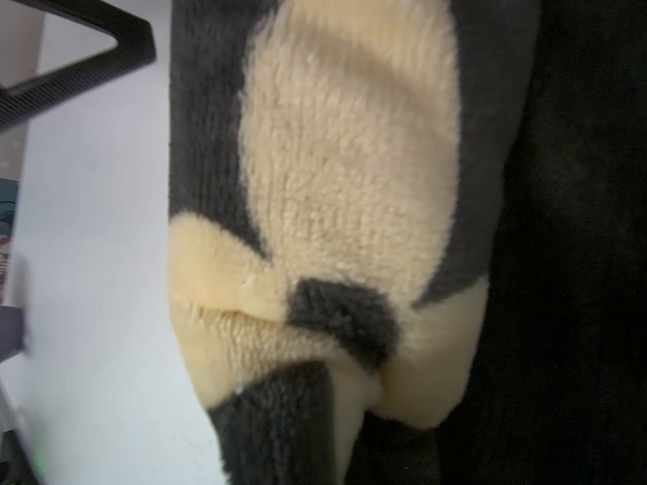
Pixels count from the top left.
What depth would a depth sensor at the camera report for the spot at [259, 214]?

The spot at [259, 214] sits 59 millimeters from the camera.

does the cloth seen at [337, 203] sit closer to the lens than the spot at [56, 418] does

yes

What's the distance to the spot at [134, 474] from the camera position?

The spot at [134, 474] is at a depth of 210 millimeters.

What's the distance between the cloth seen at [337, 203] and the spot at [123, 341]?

The distance from the cloth seen at [337, 203] to the spot at [123, 341] is 247 millimeters.

